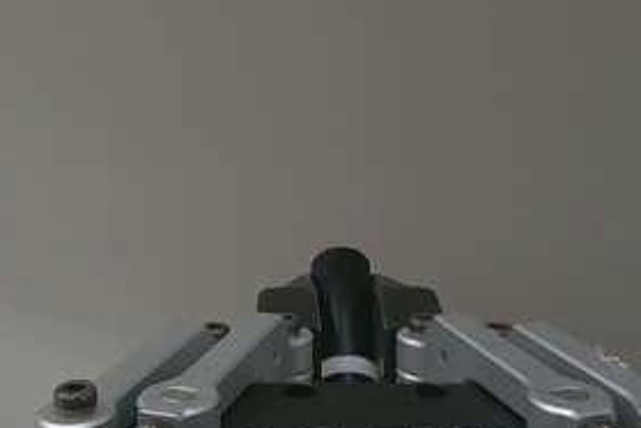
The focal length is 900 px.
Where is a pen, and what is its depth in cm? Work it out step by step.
Position in the image: (345, 302)
Endpoints: (318, 318), (379, 310)
Size in pixels = sqrt((379 - 318)**2 + (318 - 310)**2) = 62 px
Physical size ~ 1.4 cm
Distance from the camera = focal length * physical size / size in pixels = 900 * 1.4 / 62 = 20.3 cm
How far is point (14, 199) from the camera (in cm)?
47.0
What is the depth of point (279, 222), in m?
0.424
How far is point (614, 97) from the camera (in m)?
0.378
